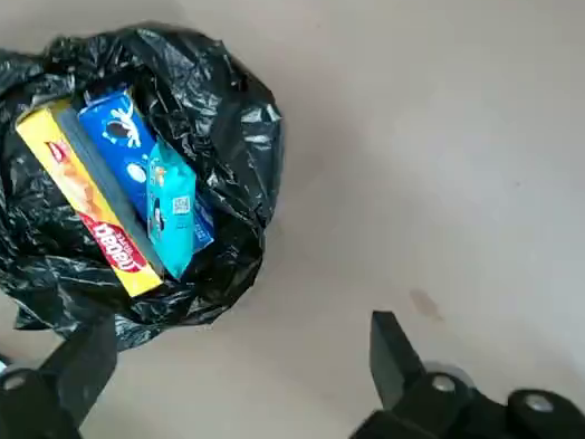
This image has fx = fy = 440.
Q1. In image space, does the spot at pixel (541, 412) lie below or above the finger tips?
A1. Below.

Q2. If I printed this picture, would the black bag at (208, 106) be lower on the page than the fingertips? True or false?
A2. False.

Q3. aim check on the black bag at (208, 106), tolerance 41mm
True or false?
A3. False.

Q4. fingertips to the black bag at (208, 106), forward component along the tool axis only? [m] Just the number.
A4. 0.210

